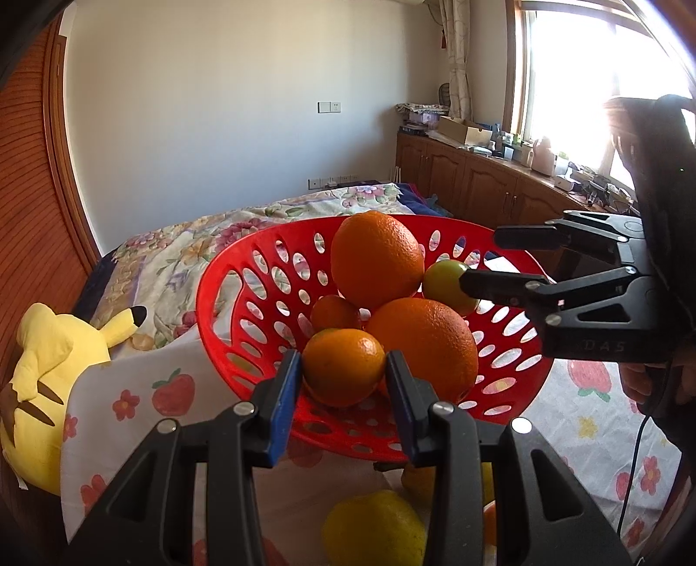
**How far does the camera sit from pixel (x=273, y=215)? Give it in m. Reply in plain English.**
Roughly 1.064 m from the viewpoint.

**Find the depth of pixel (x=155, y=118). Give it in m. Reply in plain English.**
Depth: 1.122 m.

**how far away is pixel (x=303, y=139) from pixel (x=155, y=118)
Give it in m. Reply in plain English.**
It's about 1.079 m.

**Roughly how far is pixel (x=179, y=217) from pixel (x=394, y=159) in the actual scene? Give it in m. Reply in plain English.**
Straight line: 1.763 m.

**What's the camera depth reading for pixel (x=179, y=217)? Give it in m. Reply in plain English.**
Depth: 1.630 m.

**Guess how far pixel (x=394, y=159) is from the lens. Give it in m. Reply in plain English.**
Close to 2.040 m.

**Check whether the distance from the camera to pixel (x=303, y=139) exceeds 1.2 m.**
Yep.

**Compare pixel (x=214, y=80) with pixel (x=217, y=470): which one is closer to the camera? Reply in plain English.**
Looks like pixel (x=217, y=470).

